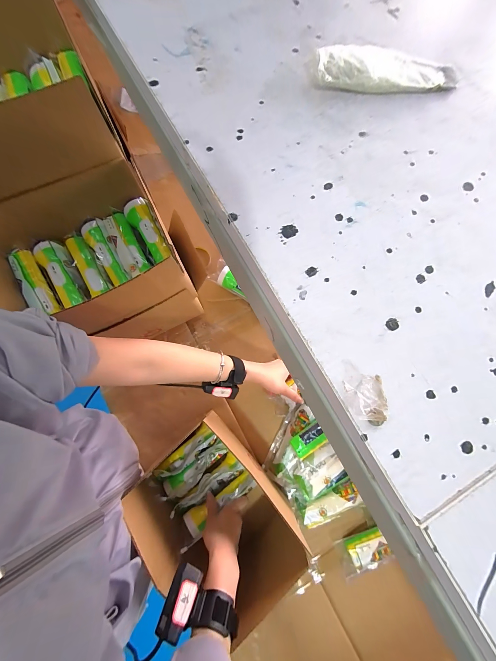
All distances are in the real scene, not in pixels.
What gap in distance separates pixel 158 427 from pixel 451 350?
1.989 ft

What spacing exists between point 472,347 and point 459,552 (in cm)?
8.5

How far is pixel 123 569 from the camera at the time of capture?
0.343 m

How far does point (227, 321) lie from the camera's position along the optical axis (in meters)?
0.646

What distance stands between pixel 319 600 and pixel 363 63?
828 mm

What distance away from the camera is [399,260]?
128 millimetres

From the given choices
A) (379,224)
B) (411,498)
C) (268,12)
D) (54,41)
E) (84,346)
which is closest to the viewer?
(411,498)

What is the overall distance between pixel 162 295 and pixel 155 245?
8.5 centimetres

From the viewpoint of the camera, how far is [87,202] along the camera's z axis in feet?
1.346

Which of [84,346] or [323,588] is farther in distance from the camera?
[323,588]

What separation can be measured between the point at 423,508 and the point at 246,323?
0.555m

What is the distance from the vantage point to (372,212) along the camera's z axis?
0.134 m

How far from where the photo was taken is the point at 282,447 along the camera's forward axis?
575 millimetres

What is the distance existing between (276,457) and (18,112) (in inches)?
26.86

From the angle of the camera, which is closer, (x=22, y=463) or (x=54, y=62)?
(x=22, y=463)

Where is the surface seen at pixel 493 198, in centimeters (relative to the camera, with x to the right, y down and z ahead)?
(13.6, -7.3, 13.9)

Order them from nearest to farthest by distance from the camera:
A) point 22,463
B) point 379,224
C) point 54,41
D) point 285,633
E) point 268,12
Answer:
point 379,224, point 268,12, point 22,463, point 54,41, point 285,633

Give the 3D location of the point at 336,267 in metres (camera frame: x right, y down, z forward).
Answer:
(0.045, -0.032, 0.126)

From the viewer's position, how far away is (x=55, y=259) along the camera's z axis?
0.429 m

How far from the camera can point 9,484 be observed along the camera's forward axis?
0.202m

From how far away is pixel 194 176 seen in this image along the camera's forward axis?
0.494 ft

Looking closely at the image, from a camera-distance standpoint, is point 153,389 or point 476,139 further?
point 153,389

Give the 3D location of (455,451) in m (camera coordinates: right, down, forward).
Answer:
(0.089, 0.052, 0.108)
